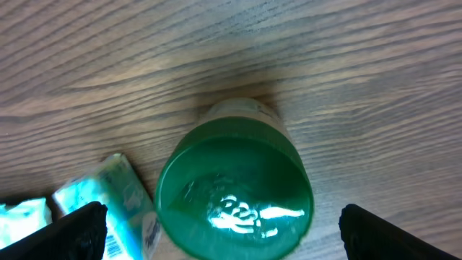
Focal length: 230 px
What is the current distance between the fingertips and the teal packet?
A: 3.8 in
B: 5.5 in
A: 3.8 in
